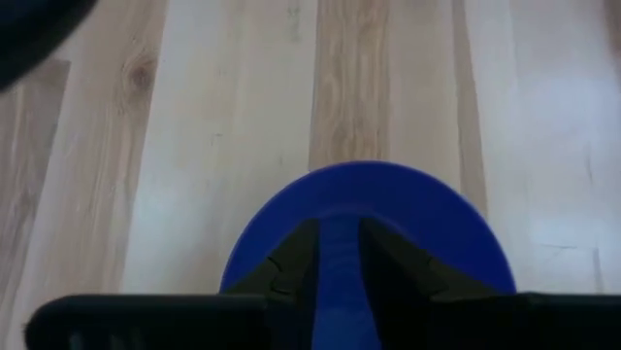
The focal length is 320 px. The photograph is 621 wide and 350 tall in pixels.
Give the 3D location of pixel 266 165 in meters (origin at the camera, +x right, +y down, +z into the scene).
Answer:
(-0.027, -0.007, 0.183)

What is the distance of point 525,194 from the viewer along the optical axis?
0.21m

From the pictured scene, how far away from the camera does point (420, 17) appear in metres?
0.22

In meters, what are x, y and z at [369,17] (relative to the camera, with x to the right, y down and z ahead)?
(0.039, -0.110, 0.214)

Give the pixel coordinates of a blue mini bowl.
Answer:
(384, 191)

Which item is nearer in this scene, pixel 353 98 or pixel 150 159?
pixel 150 159

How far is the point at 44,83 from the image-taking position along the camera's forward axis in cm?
17.2

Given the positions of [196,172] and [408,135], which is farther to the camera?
[408,135]

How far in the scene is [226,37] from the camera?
19.5 centimetres

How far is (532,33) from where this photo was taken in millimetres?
235

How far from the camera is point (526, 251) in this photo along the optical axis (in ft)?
0.65

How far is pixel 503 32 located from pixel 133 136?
26.2 cm

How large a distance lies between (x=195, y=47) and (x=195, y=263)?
12.8cm

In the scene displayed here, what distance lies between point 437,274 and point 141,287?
152mm

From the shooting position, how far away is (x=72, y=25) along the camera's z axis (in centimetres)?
18.1

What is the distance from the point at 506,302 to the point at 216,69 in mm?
190

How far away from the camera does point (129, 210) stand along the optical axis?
16.6 cm
